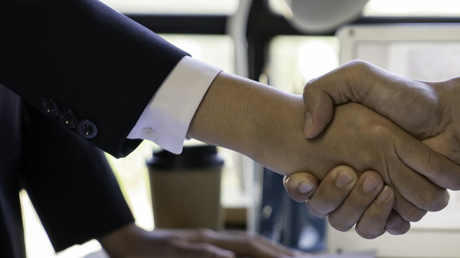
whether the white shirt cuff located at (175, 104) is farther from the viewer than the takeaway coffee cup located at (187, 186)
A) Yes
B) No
B
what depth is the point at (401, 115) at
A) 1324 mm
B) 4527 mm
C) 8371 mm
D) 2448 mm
A
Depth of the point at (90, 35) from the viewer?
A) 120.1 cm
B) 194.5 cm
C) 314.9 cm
A
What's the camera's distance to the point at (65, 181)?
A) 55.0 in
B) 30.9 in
A
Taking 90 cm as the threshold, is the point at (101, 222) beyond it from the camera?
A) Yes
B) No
A
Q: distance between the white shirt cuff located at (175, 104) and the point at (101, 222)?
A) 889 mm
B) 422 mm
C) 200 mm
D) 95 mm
C
